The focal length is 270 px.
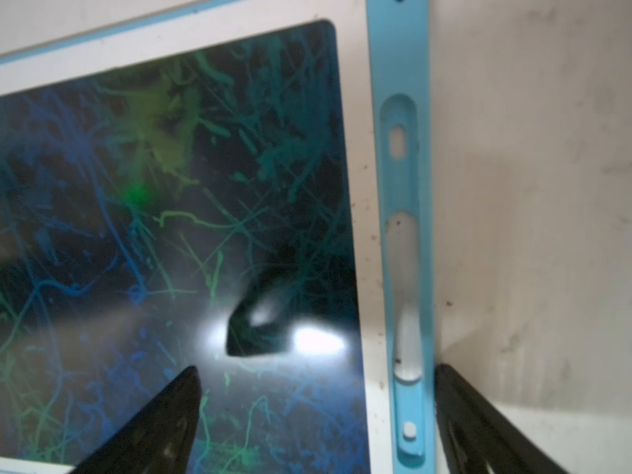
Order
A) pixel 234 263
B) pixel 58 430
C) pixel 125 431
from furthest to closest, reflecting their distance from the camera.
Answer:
pixel 58 430 > pixel 234 263 > pixel 125 431

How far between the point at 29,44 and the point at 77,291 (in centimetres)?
8.5

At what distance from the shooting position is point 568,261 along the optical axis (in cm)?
8.2

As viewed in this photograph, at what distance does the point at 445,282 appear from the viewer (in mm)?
88

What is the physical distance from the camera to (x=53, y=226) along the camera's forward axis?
10.1 cm

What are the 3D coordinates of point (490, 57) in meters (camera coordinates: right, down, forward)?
(0.047, -0.045, 0.073)

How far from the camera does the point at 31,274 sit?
0.109 metres

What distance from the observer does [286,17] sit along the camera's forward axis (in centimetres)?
7.5

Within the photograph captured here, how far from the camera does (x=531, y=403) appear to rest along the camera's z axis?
93 millimetres

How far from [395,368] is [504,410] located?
4.1 cm

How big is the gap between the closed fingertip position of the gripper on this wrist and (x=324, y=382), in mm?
6

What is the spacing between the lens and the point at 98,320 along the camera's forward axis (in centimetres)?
10.9

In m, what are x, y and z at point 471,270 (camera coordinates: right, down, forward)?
(0.050, 0.010, 0.086)

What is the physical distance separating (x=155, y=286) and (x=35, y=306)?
0.063 m

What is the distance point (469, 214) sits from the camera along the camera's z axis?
0.083 meters

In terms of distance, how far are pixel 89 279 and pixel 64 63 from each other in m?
0.074

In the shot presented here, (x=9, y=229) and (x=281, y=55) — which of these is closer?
(x=281, y=55)

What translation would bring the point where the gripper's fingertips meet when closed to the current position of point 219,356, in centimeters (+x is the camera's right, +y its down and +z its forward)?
(-3.6, -0.6, 0.8)

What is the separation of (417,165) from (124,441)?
10.3cm

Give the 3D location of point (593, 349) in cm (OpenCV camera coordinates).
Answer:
(8.8, 3.3, 8.7)

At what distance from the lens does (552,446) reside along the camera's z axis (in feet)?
0.315

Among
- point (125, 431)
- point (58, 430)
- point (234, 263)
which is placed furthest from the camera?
point (58, 430)

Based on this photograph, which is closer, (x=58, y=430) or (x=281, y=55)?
(x=281, y=55)

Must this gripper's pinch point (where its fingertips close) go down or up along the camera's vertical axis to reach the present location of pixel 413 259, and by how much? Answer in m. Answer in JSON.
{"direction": "up", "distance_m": 0.043}

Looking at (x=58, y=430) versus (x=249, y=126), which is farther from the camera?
(x=58, y=430)

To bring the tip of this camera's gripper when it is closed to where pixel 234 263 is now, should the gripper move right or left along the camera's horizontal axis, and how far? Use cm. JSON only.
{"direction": "left", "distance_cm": 2.7}
